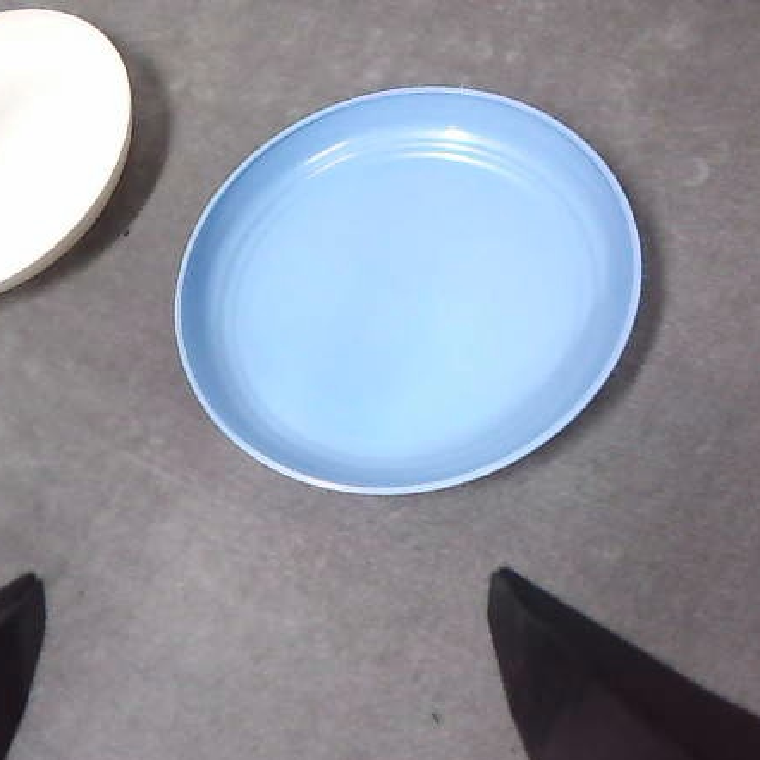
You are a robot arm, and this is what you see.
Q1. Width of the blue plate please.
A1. 0.199 m

